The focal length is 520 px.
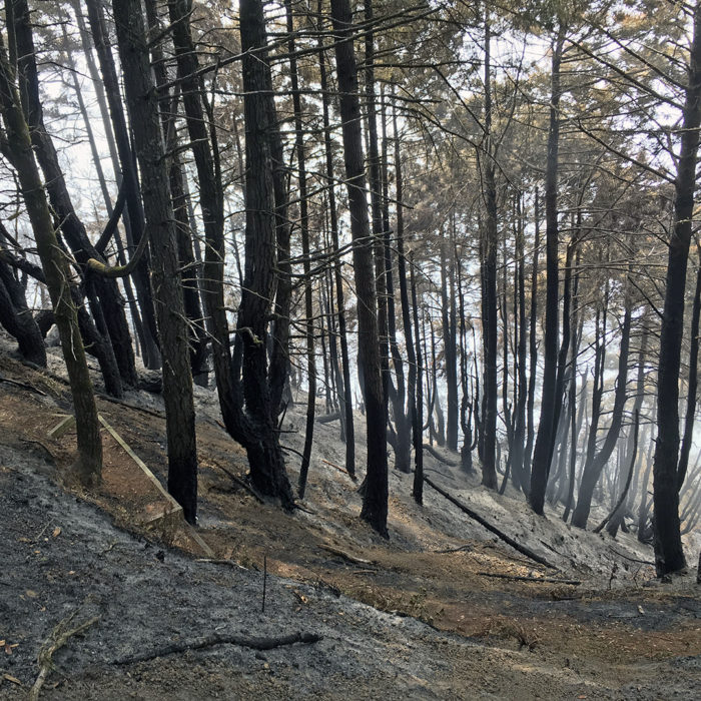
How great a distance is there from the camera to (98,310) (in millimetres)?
9711

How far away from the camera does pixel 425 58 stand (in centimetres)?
830

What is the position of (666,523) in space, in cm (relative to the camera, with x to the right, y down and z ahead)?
(492, 269, 805)

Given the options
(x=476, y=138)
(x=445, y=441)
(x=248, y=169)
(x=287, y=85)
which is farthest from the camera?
(x=445, y=441)

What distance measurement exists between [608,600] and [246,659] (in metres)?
4.71

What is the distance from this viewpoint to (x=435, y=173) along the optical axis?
1541 centimetres

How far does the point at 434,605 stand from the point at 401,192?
993cm

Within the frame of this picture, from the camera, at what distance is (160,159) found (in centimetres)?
503

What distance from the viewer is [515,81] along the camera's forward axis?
19.7 feet

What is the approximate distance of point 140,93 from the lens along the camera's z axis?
4.97 m

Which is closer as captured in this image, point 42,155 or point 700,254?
point 42,155

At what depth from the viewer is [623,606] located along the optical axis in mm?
5691

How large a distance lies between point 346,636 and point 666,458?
6534 mm

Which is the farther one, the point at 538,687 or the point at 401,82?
the point at 401,82

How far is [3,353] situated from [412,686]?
331 inches

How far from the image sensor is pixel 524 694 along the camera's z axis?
336 centimetres

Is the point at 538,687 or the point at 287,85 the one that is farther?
the point at 287,85

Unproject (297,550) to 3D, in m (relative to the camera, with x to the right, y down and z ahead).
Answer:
(-0.67, 2.54, 6.57)

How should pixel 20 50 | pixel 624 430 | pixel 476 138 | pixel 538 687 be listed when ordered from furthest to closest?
pixel 624 430, pixel 476 138, pixel 20 50, pixel 538 687

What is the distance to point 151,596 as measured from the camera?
3586 millimetres

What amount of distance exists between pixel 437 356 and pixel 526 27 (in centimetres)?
2017

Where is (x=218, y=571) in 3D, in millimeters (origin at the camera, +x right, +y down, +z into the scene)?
(-1133, 1900, 4453)

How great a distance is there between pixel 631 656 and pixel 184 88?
9.93m
